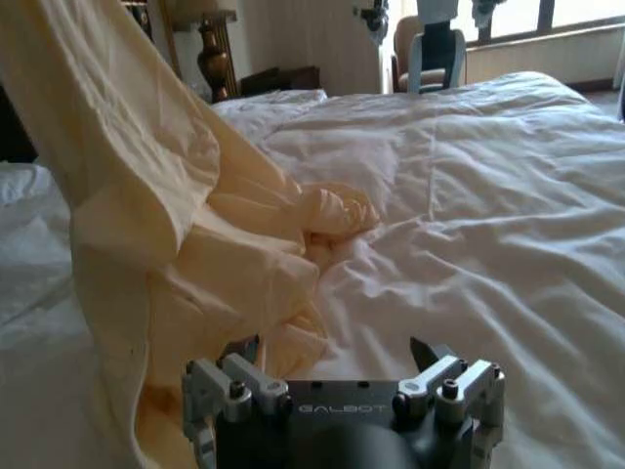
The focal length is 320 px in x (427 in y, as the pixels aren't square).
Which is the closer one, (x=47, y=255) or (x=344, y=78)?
(x=47, y=255)

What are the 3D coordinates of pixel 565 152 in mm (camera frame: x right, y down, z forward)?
(484, -127, 609)

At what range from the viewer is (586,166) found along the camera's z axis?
0.547 metres

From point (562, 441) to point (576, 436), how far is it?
0.011 metres

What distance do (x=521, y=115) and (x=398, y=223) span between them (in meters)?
0.583

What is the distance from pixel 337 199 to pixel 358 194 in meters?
0.080

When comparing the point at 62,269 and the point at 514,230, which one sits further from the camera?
the point at 62,269

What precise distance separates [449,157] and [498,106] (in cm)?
44.5

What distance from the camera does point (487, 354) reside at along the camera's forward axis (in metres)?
0.293

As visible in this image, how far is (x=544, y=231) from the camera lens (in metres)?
0.420

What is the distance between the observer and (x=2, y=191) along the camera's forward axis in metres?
1.063

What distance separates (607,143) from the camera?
0.605m

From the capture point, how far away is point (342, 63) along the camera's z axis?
3284 mm

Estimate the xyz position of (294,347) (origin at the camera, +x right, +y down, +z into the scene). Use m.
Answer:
(-0.022, 0.084, 0.332)

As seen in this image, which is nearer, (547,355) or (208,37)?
(547,355)

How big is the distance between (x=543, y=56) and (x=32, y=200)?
14.208 ft

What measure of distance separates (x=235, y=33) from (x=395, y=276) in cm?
294.2

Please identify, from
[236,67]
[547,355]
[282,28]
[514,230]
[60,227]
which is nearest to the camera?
[547,355]

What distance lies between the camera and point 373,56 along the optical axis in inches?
124.68

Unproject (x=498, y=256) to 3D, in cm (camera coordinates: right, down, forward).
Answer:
(23.0, 1.5, 39.8)

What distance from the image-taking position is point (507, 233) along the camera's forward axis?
431 mm

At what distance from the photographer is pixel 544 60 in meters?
3.393

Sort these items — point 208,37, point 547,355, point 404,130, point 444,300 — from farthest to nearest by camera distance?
point 208,37
point 404,130
point 444,300
point 547,355
